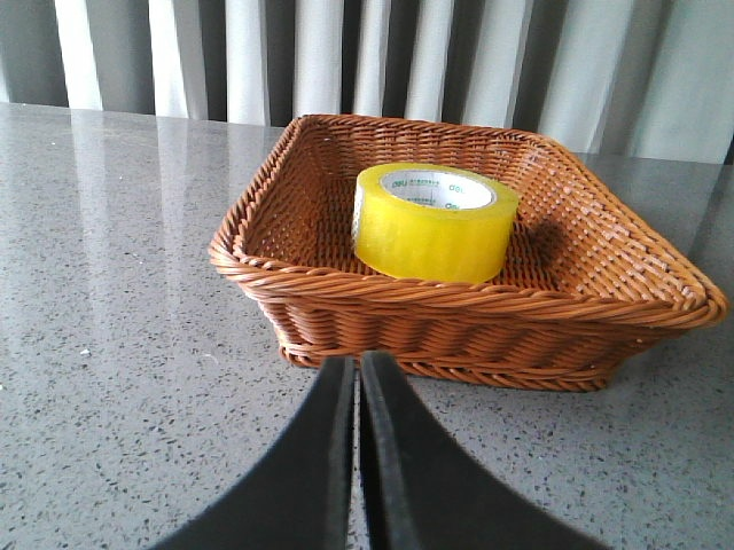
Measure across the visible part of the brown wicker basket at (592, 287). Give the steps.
Physical span ≈ 23.9 cm
Opposite edges: (220, 227), (708, 279)
Span in pixels = √((708 - 220)² + (279 - 227)²) = 491 px
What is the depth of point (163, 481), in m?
0.223
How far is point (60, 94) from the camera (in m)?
0.771
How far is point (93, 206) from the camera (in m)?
0.457
